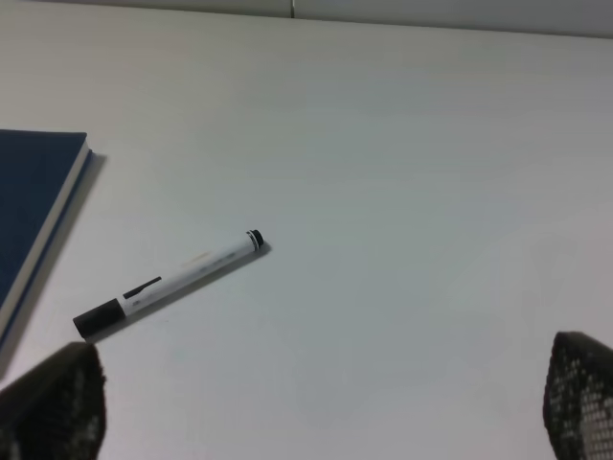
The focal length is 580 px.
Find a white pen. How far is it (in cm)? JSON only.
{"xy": [90, 323], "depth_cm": 39.3}
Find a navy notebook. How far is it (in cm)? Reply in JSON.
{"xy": [41, 163], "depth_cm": 47.5}
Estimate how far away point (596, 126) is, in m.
0.540
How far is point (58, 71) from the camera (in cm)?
59.6
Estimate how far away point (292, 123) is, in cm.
54.3
